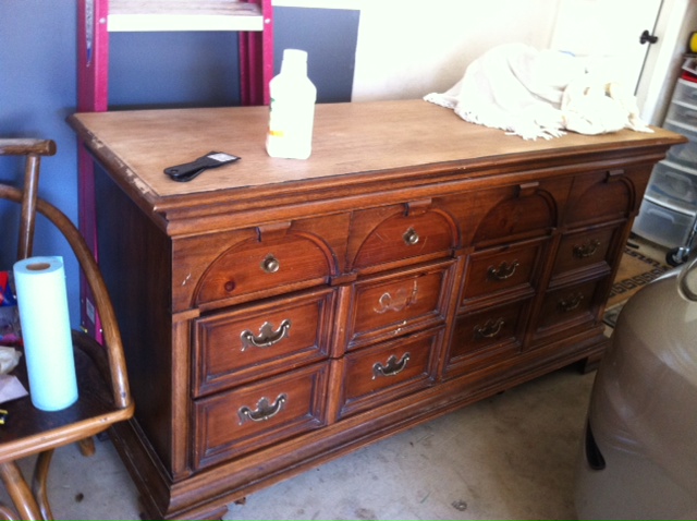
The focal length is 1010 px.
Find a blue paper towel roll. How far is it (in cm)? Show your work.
Pixel: (46, 331)
Edges: (37, 257), (56, 410)
Size in the image = √((56 - 37)² + (410 - 257)²) = 154 px
Physical size ≈ 28.6 cm
Distance = focal length · physical size / size in the image = 1010 · 28.6 / 154 = 187.6 cm
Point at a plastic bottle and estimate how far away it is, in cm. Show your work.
Pixel: (291, 109)
Edges: (289, 157), (295, 49)
Size in the image = √((295 - 289)² + (157 - 49)²) = 108 px
Physical size ≈ 21.5 cm
Distance = focal length · physical size / size in the image = 1010 · 21.5 / 108 = 201.1 cm
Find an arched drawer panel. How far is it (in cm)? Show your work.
Pixel: (265, 268)
Edges: (197, 288), (330, 252)
Size in the image = √((330 - 197)² + (288 - 252)²) = 138 px
Physical size ≈ 27.8 cm
Distance = focal length · physical size / size in the image = 1010 · 27.8 / 138 = 203.5 cm
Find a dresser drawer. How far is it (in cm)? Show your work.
Pixel: (261, 339)
Edges: (197, 364), (332, 313)
Size in the image = √((332 - 197)² + (364 - 313)²) = 144 px
Physical size ≈ 30.3 cm
Distance = focal length · physical size / size in the image = 1010 · 30.3 / 144 = 212.5 cm
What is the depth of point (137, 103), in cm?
239.9
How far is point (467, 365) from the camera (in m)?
2.632
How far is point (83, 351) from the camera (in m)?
2.138
